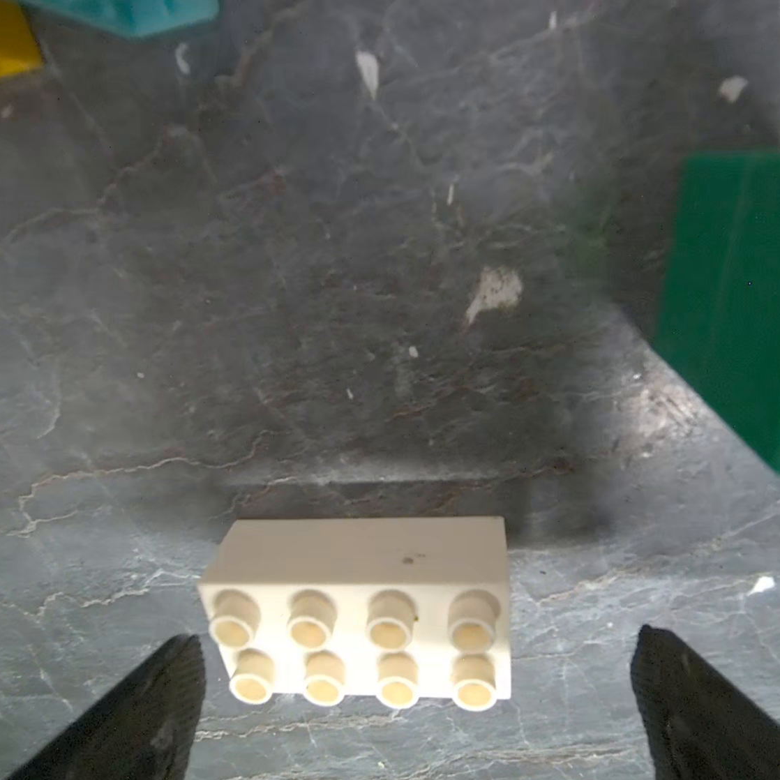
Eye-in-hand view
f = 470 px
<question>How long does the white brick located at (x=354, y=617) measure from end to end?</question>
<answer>0.060 m</answer>
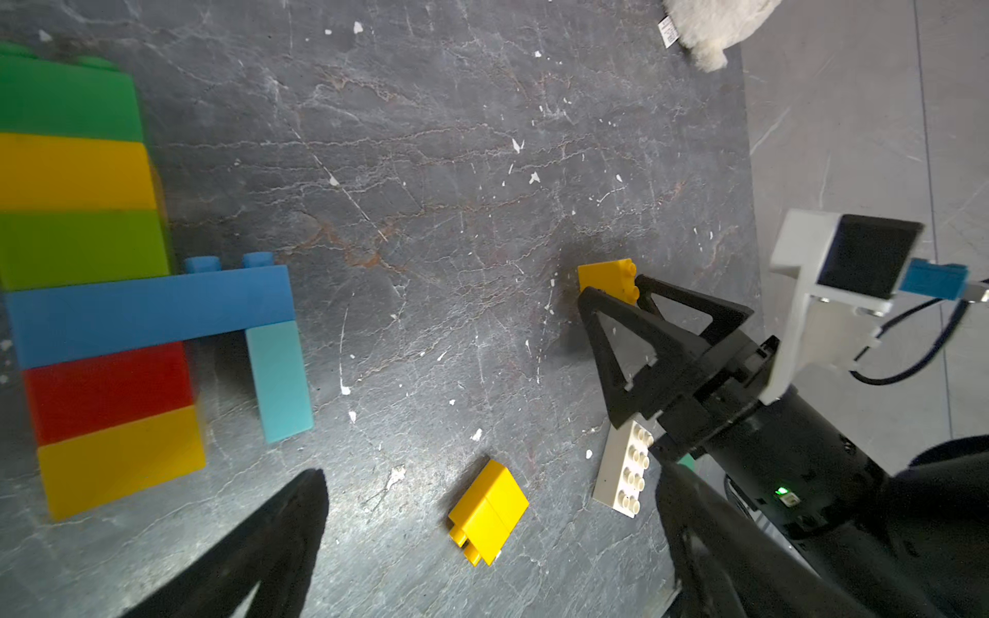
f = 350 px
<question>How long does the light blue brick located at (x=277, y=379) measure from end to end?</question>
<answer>0.038 m</answer>
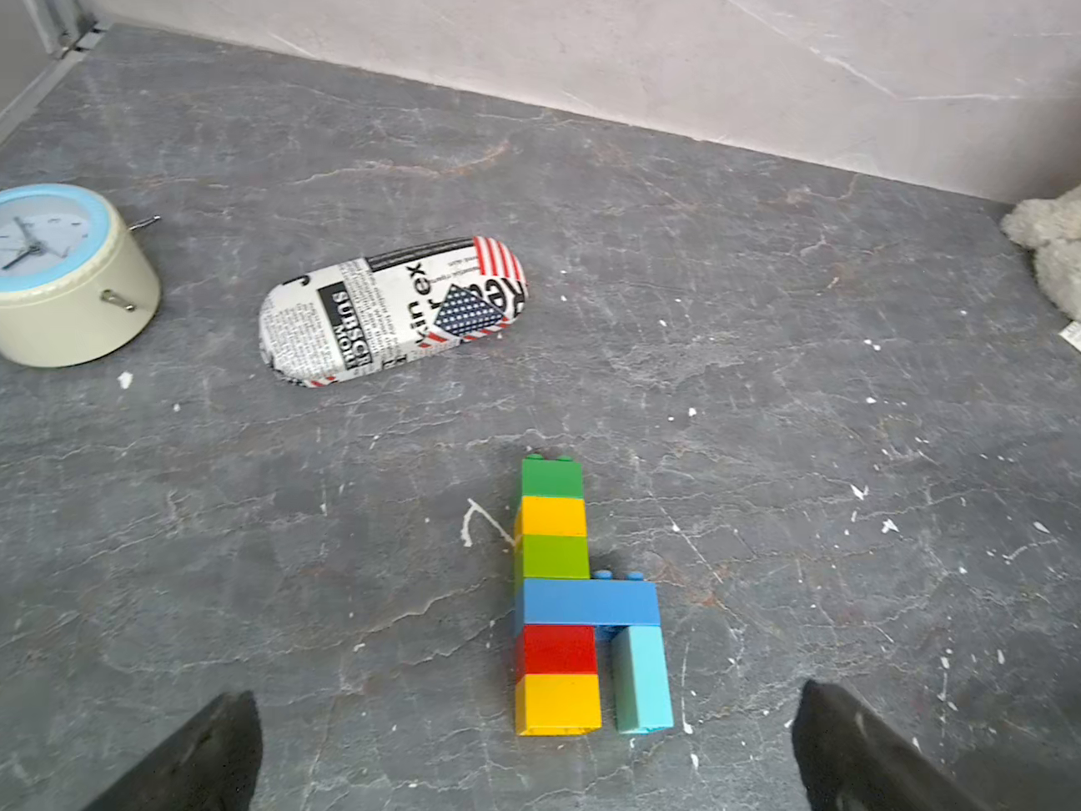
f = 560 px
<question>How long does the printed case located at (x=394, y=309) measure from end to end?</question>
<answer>0.159 m</answer>
